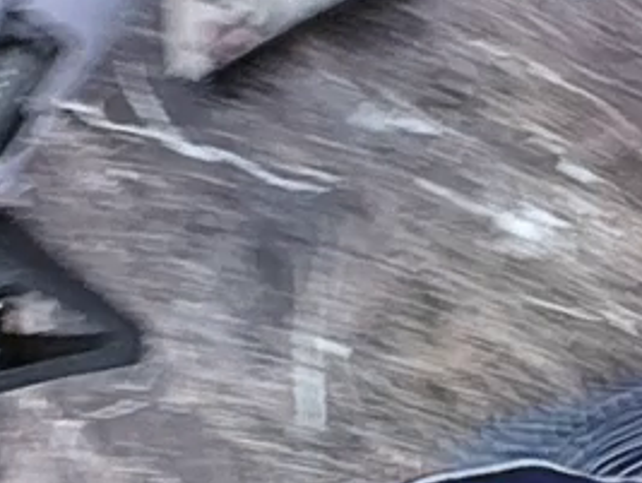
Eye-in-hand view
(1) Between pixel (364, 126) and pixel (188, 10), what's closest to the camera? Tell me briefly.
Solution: Of pixel (188, 10) and pixel (364, 126), the one nearer the lens is pixel (364, 126).
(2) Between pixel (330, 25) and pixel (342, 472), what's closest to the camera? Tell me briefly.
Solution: Of pixel (342, 472) and pixel (330, 25), the one nearer the lens is pixel (342, 472).
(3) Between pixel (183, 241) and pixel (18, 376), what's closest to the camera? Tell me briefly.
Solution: Of pixel (18, 376) and pixel (183, 241), the one nearer the lens is pixel (18, 376).
